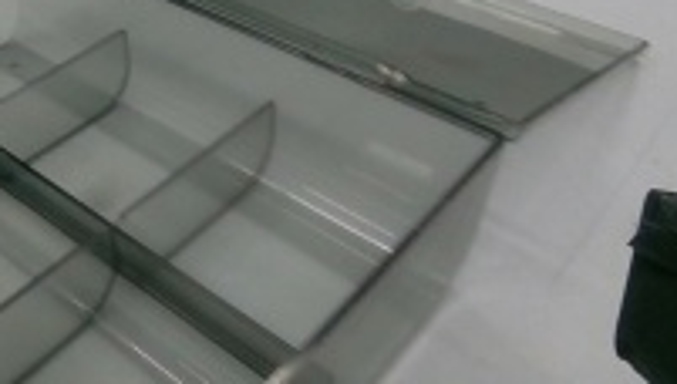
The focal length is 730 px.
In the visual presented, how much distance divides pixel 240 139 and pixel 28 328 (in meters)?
0.071

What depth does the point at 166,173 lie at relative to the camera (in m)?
0.209

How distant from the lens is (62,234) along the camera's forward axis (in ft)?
0.619

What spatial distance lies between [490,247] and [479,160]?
5.0cm

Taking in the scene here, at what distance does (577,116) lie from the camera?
24.2 cm

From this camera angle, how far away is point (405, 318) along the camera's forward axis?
0.170 metres

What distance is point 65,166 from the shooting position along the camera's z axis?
20.6cm

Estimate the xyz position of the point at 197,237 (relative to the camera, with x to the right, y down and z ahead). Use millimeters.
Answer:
(-38, 12, 191)

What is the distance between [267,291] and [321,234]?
2.3cm

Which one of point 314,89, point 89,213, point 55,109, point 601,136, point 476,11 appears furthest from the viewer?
point 476,11

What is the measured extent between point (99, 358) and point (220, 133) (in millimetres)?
82

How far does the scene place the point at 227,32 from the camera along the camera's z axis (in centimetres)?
19.1

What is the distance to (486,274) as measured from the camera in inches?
7.54

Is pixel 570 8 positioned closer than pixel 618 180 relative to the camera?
No

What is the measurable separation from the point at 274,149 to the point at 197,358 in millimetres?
65

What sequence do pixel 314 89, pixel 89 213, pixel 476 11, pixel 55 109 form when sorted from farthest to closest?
pixel 476 11, pixel 55 109, pixel 314 89, pixel 89 213

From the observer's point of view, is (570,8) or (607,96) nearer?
(607,96)

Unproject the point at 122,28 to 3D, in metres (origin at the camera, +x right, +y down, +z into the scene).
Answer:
(-0.066, -0.050, 0.218)

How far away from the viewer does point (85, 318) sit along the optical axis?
167 millimetres

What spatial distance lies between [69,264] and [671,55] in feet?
0.712

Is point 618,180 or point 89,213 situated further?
point 618,180

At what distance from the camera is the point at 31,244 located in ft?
0.606

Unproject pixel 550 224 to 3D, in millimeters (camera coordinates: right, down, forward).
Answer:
(55, 9, 207)
